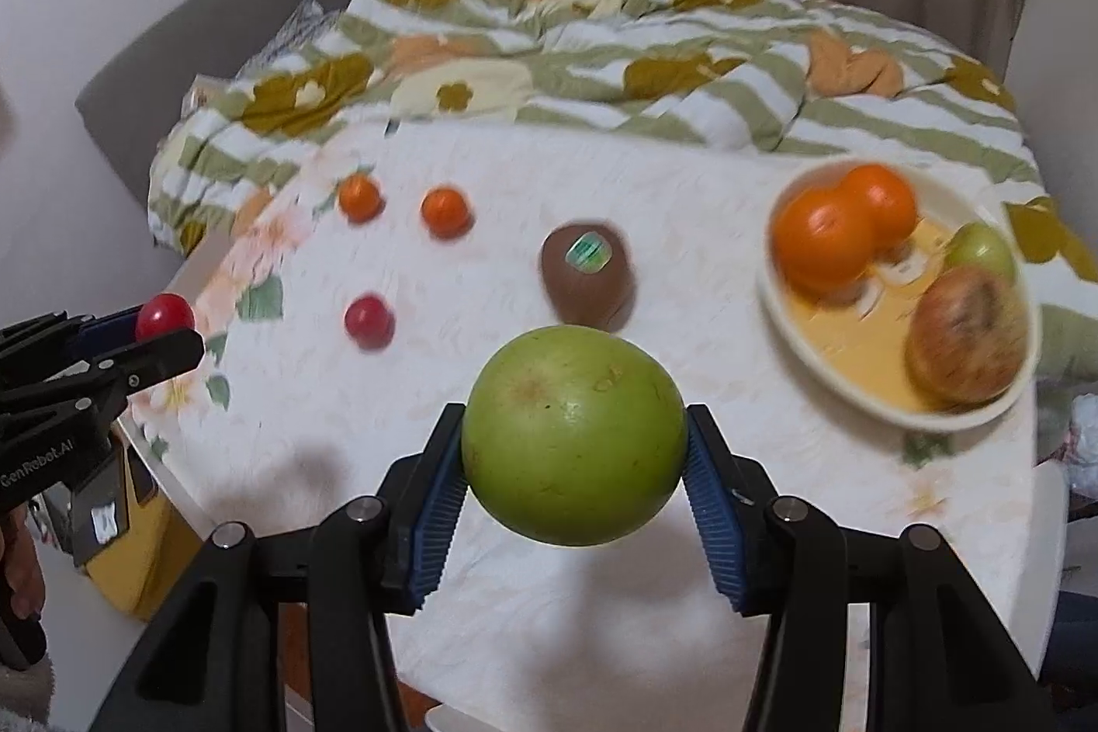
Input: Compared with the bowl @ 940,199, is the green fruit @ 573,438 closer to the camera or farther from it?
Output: closer
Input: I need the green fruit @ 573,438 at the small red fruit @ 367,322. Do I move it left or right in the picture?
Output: left
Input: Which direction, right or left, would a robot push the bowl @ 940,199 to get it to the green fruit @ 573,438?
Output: left
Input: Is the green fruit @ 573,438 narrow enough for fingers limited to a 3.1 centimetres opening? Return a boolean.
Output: false
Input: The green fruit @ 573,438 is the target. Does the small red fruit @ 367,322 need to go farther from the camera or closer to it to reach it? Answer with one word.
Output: closer
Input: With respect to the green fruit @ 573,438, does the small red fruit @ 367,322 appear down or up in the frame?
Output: up
